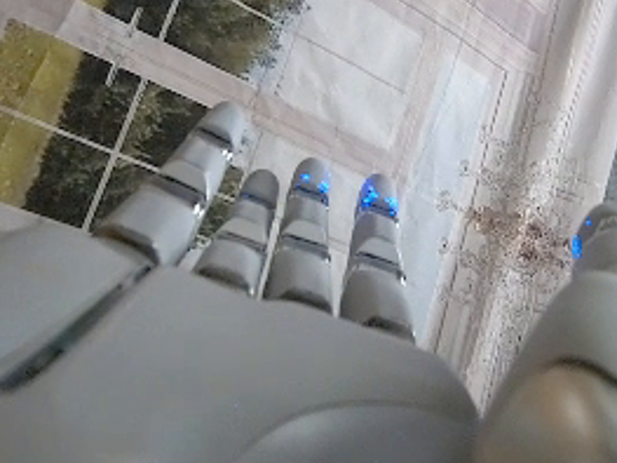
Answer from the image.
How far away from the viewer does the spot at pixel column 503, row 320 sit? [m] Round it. 0.71 m
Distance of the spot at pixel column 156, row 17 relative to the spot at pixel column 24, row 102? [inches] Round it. 6 in
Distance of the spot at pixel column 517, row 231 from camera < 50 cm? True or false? False
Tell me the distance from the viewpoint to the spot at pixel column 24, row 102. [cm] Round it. 51 cm
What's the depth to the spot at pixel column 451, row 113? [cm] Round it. 67 cm
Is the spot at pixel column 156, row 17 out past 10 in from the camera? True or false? True
